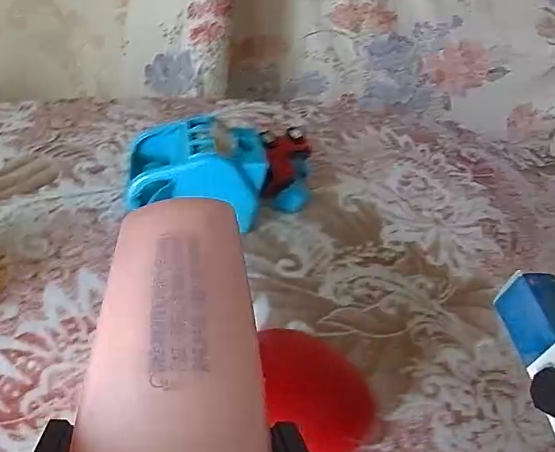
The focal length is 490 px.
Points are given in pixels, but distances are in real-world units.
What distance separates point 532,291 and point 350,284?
11.4cm

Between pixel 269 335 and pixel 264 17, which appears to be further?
pixel 264 17

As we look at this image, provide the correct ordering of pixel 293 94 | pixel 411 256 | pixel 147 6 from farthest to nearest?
pixel 293 94 > pixel 147 6 > pixel 411 256

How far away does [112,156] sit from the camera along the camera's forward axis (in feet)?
1.076

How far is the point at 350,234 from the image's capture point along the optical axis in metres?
0.332

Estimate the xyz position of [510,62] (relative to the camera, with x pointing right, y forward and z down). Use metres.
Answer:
(0.428, 0.780, -0.302)

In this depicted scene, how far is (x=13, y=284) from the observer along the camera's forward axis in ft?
0.724

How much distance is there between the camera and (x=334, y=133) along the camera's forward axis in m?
0.450

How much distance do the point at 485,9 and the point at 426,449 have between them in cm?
71.9

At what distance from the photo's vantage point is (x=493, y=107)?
2.750ft

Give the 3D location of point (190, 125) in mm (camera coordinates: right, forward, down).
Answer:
(-50, 289, -61)

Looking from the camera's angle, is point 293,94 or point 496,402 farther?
point 293,94

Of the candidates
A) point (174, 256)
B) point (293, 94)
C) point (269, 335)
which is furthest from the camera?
point (293, 94)

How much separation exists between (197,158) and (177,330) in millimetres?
154

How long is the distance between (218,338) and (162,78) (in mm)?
530

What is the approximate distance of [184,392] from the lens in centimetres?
10.6

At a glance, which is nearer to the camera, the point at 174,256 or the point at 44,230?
the point at 174,256

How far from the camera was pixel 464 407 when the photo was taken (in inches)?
9.62

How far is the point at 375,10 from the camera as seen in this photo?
2.134 feet

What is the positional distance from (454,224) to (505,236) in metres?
0.057

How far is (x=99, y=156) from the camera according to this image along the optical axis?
32.5 centimetres

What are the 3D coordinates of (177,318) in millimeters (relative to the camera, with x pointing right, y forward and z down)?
(-27, 127, 24)

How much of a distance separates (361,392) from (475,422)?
10.5 cm
